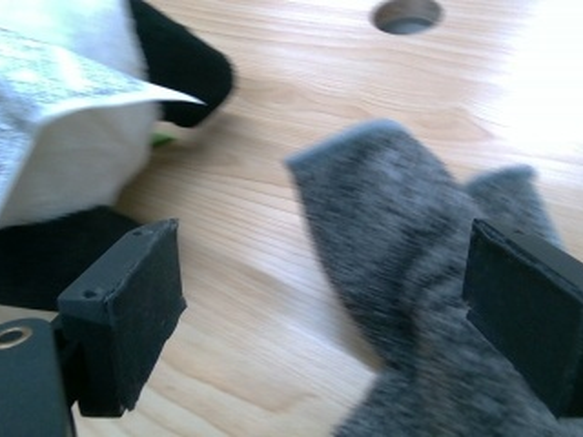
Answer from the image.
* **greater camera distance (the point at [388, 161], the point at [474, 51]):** the point at [474, 51]
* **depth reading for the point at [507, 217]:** 0.168 m
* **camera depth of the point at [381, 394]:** 0.149 m
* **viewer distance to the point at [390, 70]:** 0.256 m
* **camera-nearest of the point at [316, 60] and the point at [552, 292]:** the point at [552, 292]
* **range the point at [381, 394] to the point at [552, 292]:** 0.097 m
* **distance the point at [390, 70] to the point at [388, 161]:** 0.135 m
